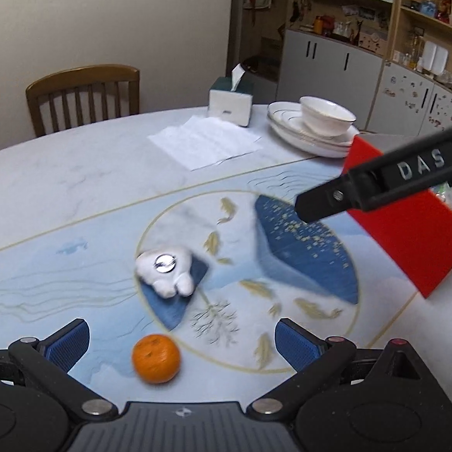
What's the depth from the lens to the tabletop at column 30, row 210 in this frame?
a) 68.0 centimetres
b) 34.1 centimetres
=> b
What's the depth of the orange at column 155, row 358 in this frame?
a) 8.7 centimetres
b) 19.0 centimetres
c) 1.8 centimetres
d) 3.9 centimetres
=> b
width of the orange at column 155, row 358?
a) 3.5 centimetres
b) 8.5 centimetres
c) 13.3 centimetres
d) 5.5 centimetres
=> a
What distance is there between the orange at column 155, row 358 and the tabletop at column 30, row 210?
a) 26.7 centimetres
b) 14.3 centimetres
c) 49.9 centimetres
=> a
